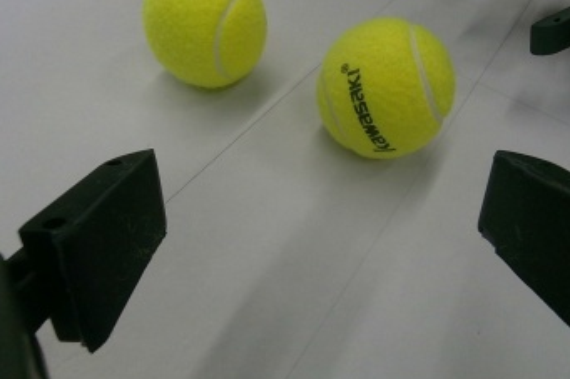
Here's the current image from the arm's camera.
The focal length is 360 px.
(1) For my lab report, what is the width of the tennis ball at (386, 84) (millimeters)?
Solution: 61 mm, roughly.
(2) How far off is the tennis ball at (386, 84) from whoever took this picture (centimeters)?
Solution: Close to 15.3 cm.
